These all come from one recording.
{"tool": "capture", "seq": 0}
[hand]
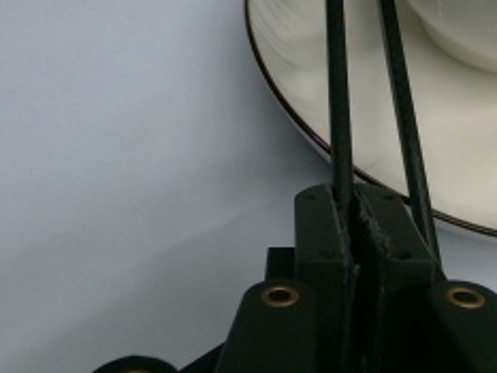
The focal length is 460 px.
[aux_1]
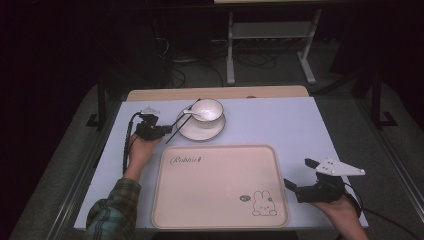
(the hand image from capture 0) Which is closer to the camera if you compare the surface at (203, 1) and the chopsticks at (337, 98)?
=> chopsticks at (337, 98)
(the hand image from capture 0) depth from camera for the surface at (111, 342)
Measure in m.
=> 0.134
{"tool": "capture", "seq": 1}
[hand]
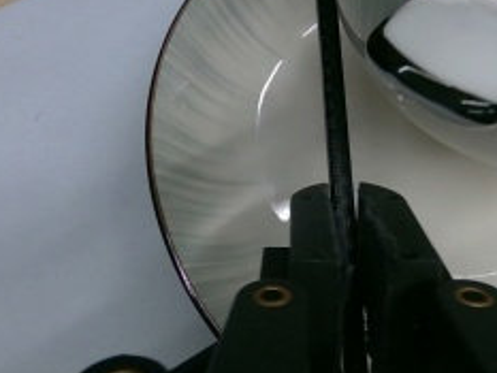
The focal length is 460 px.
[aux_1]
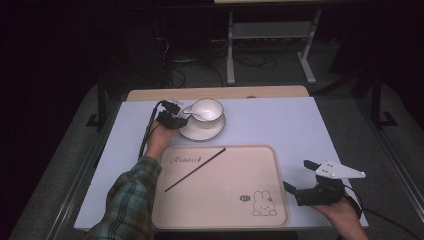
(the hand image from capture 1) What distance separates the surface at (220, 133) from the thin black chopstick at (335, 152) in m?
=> 0.042
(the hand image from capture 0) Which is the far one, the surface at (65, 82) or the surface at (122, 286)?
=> surface at (65, 82)
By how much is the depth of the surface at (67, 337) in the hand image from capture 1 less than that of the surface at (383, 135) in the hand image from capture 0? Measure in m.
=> 0.031
